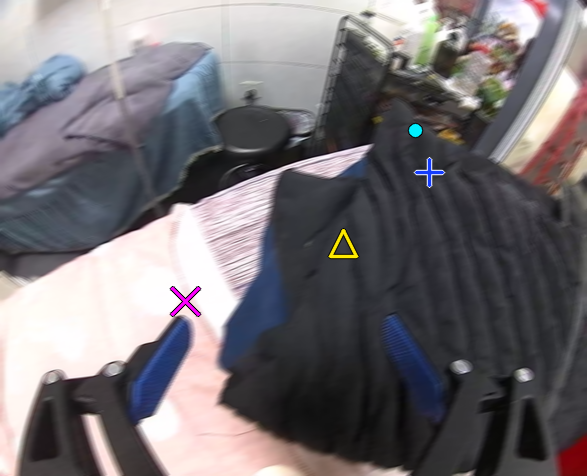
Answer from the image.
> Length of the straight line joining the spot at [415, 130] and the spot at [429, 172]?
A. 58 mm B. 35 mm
B
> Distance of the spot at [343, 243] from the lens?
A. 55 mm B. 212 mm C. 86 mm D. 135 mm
D
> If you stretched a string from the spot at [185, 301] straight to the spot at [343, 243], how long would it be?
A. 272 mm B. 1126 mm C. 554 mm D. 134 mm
A
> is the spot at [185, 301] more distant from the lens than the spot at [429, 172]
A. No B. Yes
B
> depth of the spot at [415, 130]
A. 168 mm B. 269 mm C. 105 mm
A
